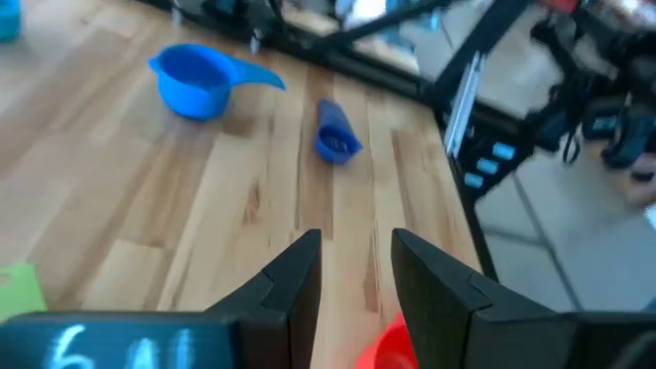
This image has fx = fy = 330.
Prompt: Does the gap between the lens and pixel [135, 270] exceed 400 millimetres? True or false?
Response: false

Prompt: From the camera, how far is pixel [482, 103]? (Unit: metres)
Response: around 0.633 metres

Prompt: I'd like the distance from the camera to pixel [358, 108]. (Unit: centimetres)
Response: around 49.2 centimetres

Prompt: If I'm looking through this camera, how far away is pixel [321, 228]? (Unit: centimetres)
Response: around 32.9 centimetres

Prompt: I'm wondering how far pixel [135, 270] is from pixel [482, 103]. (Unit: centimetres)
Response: around 62.6 centimetres

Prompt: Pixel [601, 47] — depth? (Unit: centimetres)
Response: around 56.6 centimetres

